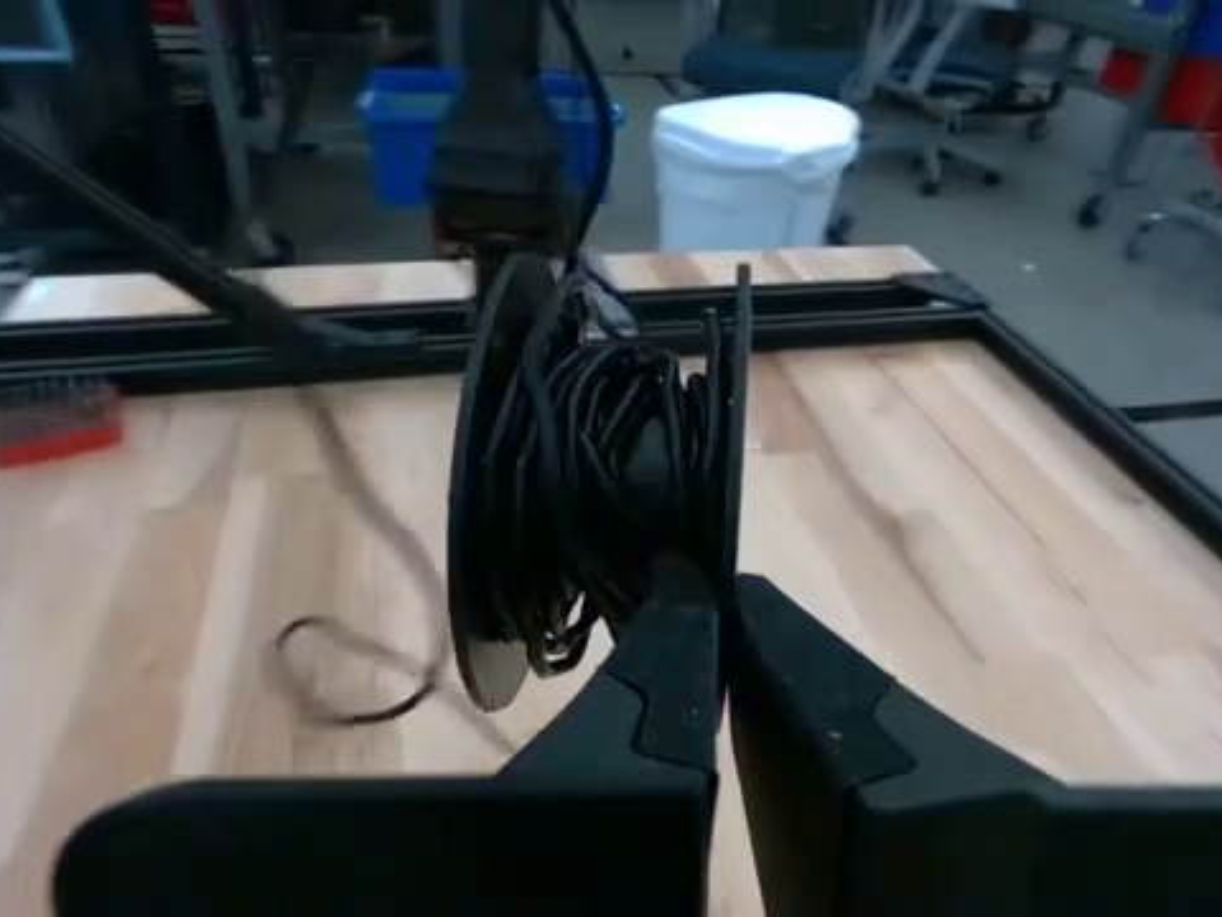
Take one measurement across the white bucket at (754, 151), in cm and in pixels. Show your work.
Physical size: about 37.4 cm
Edges: (658, 171), (841, 171)
Size in pixels = 841 - 658 = 183 px
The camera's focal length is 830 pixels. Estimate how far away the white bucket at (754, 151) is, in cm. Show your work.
Depth = focal length * physical size / size in pixels = 830 * 37.4 / 183 = 169.6 cm
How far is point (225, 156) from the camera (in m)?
2.23
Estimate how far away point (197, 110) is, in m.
2.32
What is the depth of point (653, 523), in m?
0.12
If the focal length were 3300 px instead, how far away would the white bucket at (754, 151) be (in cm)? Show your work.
Depth = focal length * physical size / size in pixels = 3300 * 37.4 / 183 = 674.4 cm
